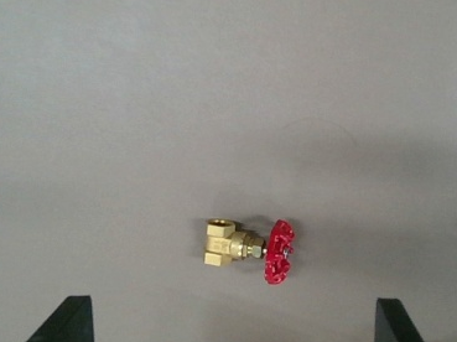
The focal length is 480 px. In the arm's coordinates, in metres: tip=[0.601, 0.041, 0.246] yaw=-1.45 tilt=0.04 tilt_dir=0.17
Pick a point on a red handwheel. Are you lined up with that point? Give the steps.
Red handwheel: at (279, 253)
Going straight down, the gripper lands at: (253, 200)
Offset right in the picture ~ 0.021 m
Offset up in the picture ~ -0.035 m
Picture right, in the arm's axes = (cos(yaw), sin(yaw)) = (cos(-1.45), sin(-1.45)) = (0.121, -0.993)
Picture up, in the arm's axes = (-sin(yaw), cos(yaw)) = (0.993, 0.121)
Move = offset right * picture right + offset up * picture up = 0.021 * (0.121, -0.993) + (-0.035) * (0.993, 0.121) = (-0.032, -0.025) m
Goal = tip + move = (0.601, 0.041) + (-0.032, -0.025) = (0.569, 0.016) m
Length of the move = sqrt((-0.032)**2 + (-0.025)**2) = 0.041 m
Lined up (within 0.02 m)? 0.041 >= 0.02, so no
